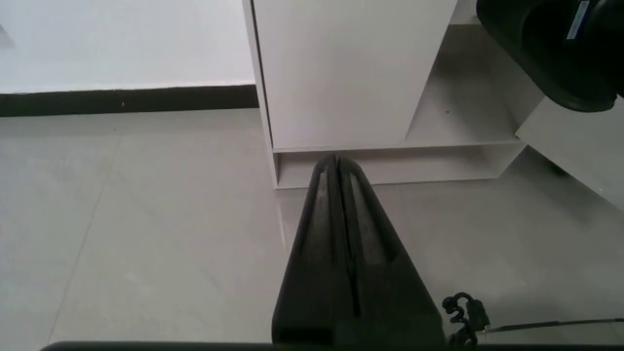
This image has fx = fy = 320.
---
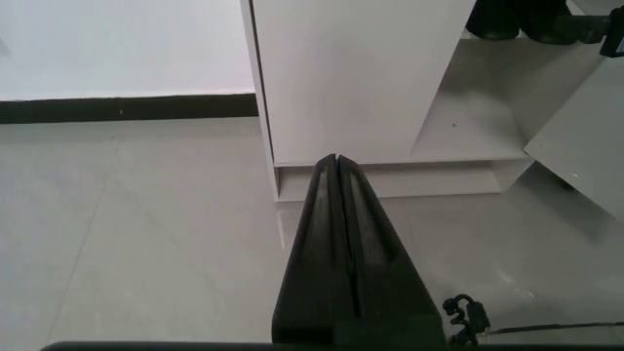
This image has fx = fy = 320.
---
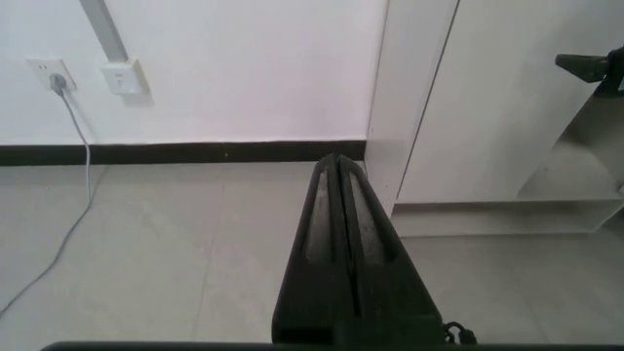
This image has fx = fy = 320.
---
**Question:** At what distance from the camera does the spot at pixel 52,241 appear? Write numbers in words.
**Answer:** Fifty-eight centimetres.

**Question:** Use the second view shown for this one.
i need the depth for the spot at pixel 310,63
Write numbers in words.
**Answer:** Thirty-four centimetres.

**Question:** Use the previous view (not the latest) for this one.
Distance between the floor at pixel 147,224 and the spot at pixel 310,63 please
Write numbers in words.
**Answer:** Thirty-nine centimetres.

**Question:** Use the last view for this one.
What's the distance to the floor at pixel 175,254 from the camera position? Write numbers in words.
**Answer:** Fifty-seven centimetres.

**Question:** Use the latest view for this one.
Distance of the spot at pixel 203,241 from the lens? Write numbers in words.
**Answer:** Fifty-nine centimetres.

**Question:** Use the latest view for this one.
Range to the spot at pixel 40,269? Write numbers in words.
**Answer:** Fifty-five centimetres.

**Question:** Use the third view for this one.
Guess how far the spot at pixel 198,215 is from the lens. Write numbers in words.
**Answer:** Sixty-three centimetres.

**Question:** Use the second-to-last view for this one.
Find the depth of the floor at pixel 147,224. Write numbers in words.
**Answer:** Fifty-three centimetres.

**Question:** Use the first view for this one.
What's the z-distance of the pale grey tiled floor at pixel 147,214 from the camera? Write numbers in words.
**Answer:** Fifty-five centimetres.

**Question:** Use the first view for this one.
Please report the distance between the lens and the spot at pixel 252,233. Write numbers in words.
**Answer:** Fifty-three centimetres.

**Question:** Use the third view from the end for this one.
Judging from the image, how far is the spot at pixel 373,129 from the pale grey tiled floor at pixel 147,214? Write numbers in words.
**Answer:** Forty centimetres.

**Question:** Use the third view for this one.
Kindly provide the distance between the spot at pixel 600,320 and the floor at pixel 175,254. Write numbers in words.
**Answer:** Seventy-four centimetres.

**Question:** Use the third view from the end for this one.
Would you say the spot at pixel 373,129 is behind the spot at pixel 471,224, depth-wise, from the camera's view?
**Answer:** No.

